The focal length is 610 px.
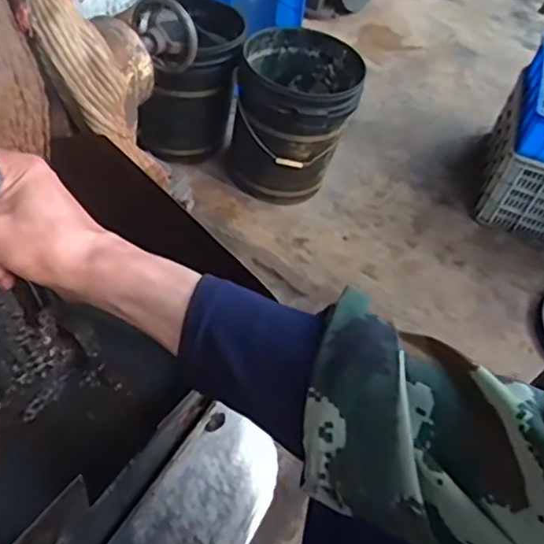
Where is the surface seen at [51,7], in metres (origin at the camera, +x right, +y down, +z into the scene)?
(-0.213, -0.258, 0.549)

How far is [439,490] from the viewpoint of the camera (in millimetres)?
322

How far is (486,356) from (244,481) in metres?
1.271

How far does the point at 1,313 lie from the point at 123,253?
22.2 centimetres

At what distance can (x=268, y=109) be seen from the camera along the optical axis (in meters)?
1.681

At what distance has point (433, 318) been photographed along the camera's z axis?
1783 mm

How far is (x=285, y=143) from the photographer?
173.8 cm

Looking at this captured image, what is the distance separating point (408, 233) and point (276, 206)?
425 mm

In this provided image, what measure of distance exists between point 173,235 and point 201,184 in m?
1.494

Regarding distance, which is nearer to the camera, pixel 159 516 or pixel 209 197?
pixel 159 516

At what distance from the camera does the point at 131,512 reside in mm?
510

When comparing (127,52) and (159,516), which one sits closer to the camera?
(159,516)

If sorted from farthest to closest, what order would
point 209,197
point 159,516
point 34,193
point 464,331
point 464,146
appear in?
point 464,146
point 209,197
point 464,331
point 159,516
point 34,193

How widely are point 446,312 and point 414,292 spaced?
101 mm

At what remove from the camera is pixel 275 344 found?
0.358 meters

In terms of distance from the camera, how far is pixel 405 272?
1.889m

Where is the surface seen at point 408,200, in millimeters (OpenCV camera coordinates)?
(462, -250, 2141)

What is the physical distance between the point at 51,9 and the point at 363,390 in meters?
0.462

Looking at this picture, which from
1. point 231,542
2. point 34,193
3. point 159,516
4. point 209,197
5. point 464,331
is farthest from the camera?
point 209,197

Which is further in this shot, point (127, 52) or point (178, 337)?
point (127, 52)

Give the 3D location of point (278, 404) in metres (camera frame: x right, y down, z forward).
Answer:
(0.003, 0.076, 0.364)

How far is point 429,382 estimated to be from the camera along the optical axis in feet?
1.129

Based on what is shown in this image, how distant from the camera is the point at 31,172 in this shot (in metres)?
0.364
